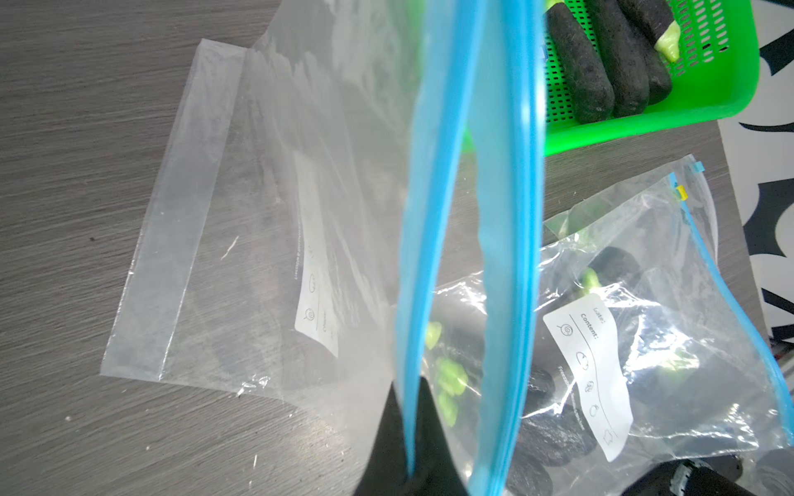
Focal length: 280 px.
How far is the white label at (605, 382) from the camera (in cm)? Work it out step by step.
Actual span: about 12.8 cm
Opposite edges: (571, 302), (628, 435)
Apparent span = sqrt((628 - 571)^2 + (435 - 302)^2) = 145 px
Distance from the camera = focal length * actual span / apparent span = 280 * 12.8 / 145 = 24.7 cm
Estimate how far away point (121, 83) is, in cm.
21.9
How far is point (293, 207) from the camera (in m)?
0.244
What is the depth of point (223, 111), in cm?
23.7
